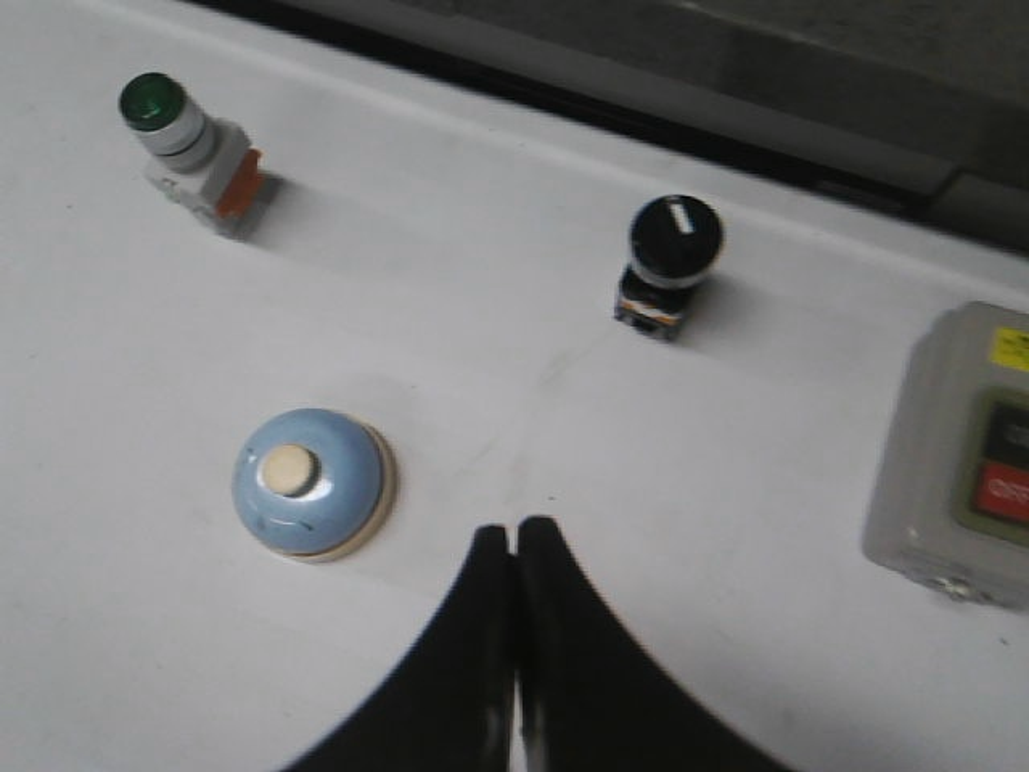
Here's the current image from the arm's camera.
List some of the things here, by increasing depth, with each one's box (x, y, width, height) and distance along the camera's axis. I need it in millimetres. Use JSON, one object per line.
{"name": "gray plastic box", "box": [863, 302, 166, 304], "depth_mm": 274}
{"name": "blue round button", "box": [233, 409, 163, 151], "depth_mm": 300}

